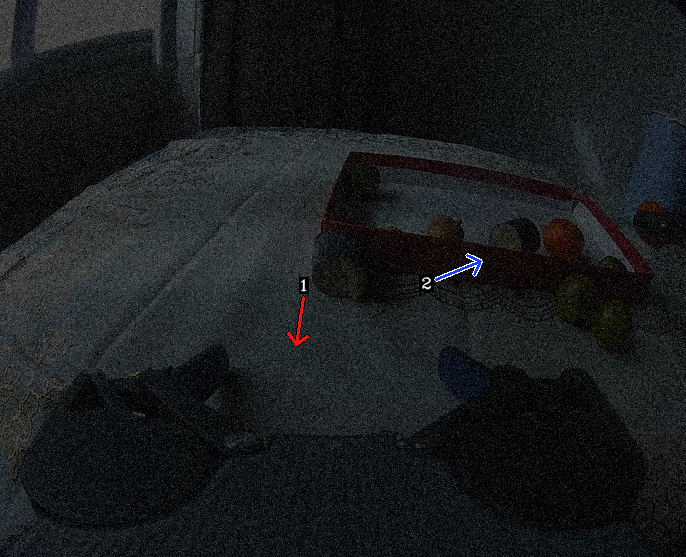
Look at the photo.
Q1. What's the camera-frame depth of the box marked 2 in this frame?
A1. 20.8cm

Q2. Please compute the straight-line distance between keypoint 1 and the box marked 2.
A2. 13.7cm

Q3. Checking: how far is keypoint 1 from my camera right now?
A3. 17.0cm

